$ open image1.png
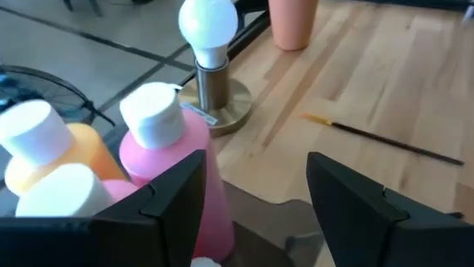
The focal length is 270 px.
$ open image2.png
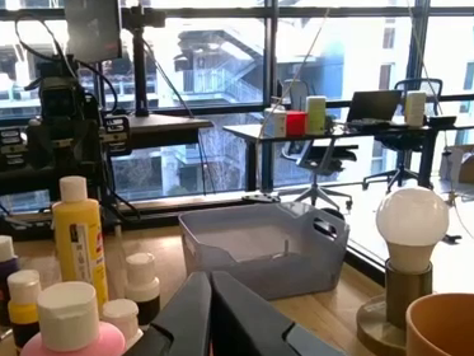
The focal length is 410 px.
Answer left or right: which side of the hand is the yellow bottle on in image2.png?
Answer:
left
